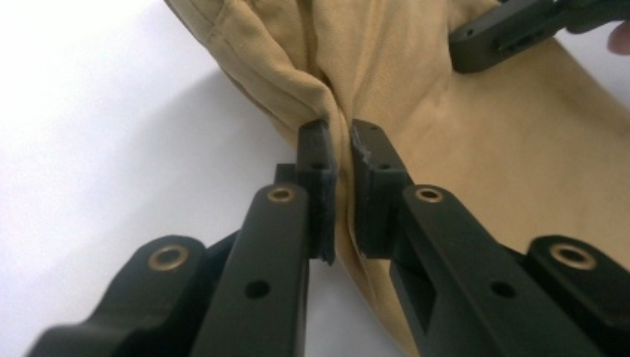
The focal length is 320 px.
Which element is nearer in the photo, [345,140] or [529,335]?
[529,335]

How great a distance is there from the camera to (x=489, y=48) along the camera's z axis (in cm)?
13.1

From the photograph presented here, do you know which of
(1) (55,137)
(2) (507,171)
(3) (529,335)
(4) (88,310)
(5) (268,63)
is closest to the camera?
(3) (529,335)

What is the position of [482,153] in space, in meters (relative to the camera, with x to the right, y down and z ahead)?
(0.084, -0.012, 0.160)

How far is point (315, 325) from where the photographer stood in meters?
0.124

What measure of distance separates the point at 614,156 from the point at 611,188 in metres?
0.019

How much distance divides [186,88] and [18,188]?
8.0cm

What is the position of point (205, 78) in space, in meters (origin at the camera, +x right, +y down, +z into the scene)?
(-0.055, -0.051, 0.163)

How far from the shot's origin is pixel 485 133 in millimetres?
164

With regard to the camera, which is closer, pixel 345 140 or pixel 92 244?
pixel 345 140

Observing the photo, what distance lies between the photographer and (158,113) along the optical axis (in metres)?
0.151

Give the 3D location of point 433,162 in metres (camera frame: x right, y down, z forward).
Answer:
(0.056, -0.007, 0.150)

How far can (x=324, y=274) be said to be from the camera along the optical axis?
0.132 m

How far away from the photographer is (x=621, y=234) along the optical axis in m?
0.154

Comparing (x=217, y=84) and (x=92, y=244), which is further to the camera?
(x=217, y=84)

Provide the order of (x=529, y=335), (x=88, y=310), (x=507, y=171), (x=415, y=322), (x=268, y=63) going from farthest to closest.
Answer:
(x=507, y=171)
(x=88, y=310)
(x=268, y=63)
(x=415, y=322)
(x=529, y=335)

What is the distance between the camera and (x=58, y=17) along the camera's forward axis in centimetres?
16.4

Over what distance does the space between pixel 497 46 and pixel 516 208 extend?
75 millimetres

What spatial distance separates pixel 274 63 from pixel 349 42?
0.029 metres

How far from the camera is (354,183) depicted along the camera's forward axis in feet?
0.313

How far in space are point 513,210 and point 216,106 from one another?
152mm

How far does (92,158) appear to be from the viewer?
0.450 feet

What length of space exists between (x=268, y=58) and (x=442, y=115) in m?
0.100
